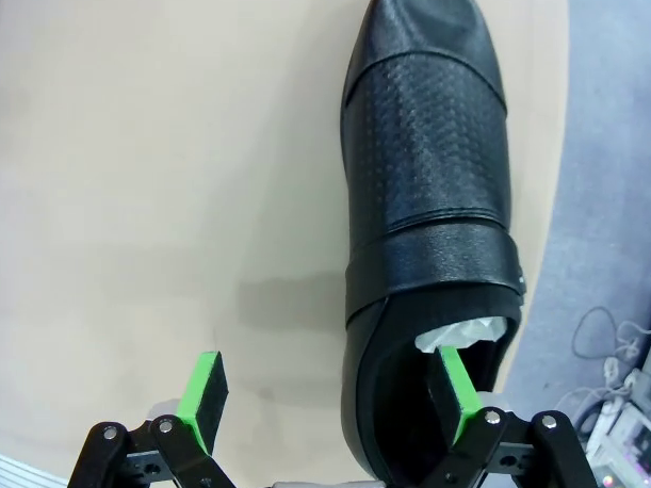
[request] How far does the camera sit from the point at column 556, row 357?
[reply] Maybe 52.3 in.
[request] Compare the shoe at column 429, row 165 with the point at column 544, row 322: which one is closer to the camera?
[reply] The nearer one is the shoe at column 429, row 165.
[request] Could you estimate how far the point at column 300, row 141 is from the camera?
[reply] About 7.9 in from the camera.
